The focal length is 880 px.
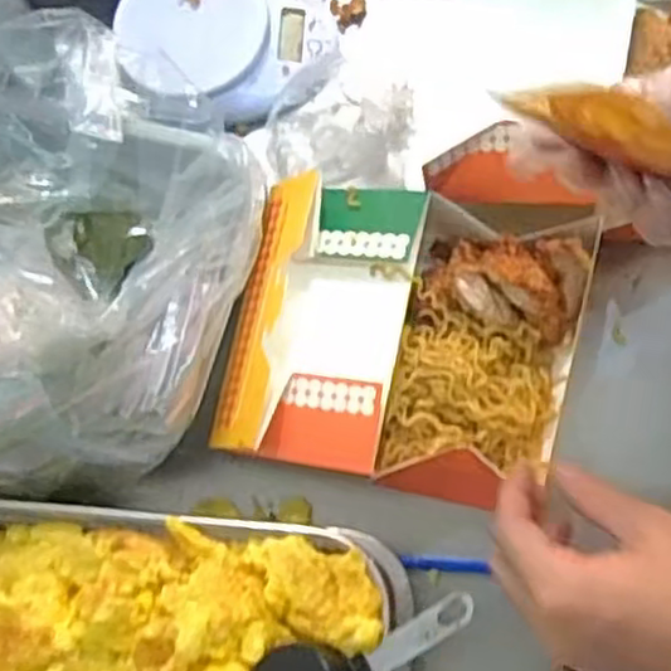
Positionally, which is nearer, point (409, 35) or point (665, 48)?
point (665, 48)

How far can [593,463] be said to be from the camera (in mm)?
527

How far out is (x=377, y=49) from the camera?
638mm

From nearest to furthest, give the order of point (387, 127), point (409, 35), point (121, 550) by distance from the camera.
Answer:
1. point (121, 550)
2. point (387, 127)
3. point (409, 35)

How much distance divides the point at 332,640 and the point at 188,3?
0.431 metres

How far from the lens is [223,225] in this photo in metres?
0.511

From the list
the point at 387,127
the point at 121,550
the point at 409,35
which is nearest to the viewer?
the point at 121,550

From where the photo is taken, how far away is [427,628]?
0.448 meters

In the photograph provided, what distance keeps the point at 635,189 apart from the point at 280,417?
0.233m

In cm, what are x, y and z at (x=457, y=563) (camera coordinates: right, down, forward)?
(7.3, 13.7, 51.9)

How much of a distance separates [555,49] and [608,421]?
0.830ft

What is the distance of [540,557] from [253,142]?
14.68 inches

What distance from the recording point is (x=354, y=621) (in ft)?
1.526

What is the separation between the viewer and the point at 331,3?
2.100 feet

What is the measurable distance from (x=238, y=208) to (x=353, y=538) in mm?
201

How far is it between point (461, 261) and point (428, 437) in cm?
10.6

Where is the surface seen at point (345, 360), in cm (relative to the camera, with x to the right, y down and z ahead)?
(0.6, 1.6, 51.1)

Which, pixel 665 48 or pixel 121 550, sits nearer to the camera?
pixel 121 550

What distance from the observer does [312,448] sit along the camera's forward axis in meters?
0.508

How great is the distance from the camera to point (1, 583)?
0.498 metres

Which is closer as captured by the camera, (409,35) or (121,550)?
(121,550)

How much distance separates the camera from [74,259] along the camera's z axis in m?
0.595

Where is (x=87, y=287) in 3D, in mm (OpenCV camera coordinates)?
(-164, -30, 590)
